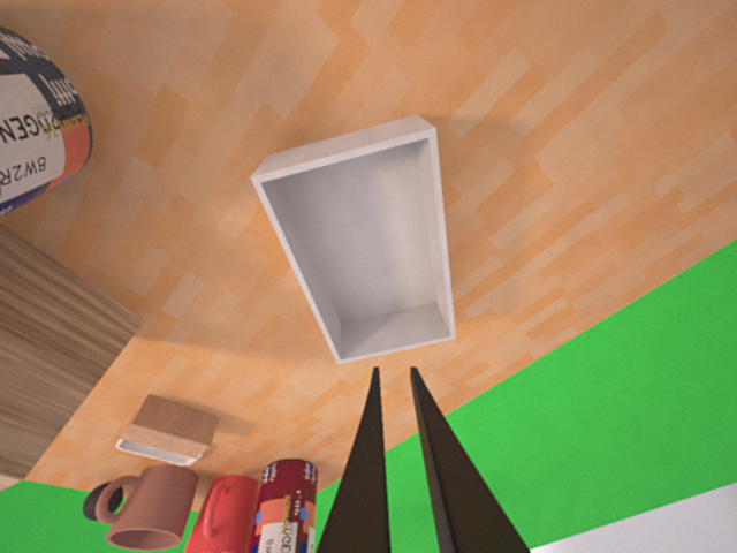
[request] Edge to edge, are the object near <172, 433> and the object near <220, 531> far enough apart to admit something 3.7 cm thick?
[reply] Yes.
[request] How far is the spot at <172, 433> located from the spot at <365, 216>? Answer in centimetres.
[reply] 28.3 cm.
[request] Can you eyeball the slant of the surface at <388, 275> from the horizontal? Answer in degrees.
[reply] 0°.
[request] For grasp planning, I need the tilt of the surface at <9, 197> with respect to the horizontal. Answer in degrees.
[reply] 88°.
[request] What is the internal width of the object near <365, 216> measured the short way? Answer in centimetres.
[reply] 8.4 cm.
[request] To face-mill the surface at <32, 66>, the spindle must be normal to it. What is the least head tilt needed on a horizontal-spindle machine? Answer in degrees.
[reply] 6°.
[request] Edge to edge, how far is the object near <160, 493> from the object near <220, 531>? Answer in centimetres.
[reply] 0.7 cm.
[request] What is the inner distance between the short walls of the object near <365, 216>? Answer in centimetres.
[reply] 13.9 cm.
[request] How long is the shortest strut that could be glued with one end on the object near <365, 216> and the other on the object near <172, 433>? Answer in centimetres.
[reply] 18.9 cm.
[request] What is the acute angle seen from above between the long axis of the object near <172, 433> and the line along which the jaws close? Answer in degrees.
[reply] 42°.
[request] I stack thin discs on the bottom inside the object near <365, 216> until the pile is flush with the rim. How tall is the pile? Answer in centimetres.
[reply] 4.0 cm.
